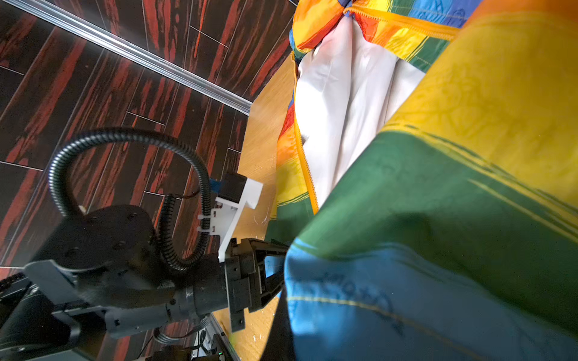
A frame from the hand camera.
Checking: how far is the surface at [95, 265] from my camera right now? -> ~0.134 m.
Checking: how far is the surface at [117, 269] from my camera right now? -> ~0.140 m.
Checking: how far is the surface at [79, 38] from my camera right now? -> ~0.632 m.
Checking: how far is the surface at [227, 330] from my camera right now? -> ~0.474 m.
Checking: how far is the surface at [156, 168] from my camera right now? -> ~0.685 m.
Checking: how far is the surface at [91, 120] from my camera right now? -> ~0.614 m.
